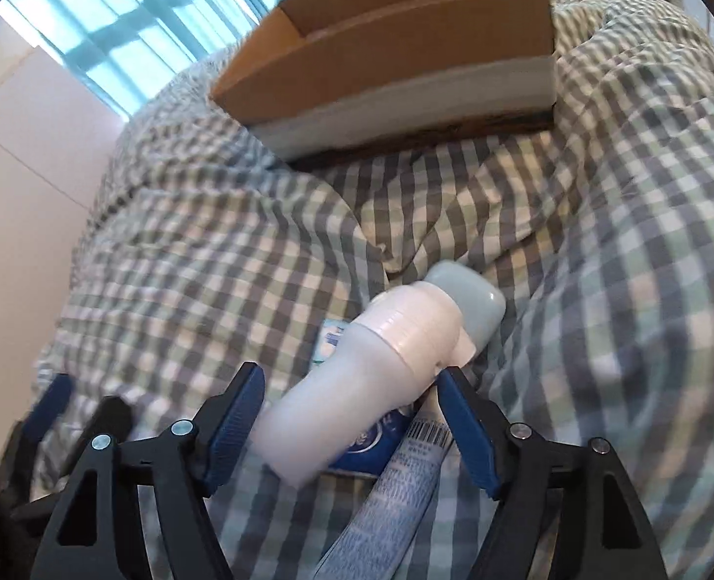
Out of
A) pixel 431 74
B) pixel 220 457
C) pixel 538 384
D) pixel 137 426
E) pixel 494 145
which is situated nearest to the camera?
pixel 220 457

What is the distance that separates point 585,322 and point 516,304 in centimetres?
6.5

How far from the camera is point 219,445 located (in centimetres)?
6.8

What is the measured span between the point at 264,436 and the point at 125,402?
64mm

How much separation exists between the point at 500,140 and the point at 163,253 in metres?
0.240

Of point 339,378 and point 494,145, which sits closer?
point 339,378

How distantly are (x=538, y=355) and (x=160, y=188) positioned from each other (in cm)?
28.2

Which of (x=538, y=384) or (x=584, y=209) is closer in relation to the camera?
(x=538, y=384)

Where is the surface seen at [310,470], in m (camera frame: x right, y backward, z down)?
(-0.017, -0.099, 0.068)

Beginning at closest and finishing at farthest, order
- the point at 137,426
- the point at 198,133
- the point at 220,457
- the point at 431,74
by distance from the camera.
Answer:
1. the point at 220,457
2. the point at 137,426
3. the point at 431,74
4. the point at 198,133

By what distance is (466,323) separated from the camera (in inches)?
5.69

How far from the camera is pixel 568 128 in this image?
5.44 inches

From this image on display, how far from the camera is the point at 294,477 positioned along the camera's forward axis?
0.318ft

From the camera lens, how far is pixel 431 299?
0.119 meters

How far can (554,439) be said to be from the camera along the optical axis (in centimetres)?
7.8

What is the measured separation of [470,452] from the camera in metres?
0.075

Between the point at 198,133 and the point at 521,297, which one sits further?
the point at 198,133

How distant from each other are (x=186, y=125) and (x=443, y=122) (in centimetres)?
28.2

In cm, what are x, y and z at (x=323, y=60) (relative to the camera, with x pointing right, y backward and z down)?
(-1.8, -13.2, -12.7)

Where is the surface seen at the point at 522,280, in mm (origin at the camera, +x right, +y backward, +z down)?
(92, -150, -5)

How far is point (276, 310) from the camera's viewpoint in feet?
0.539

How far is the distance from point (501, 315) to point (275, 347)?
0.393ft

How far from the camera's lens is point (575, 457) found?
0.190ft
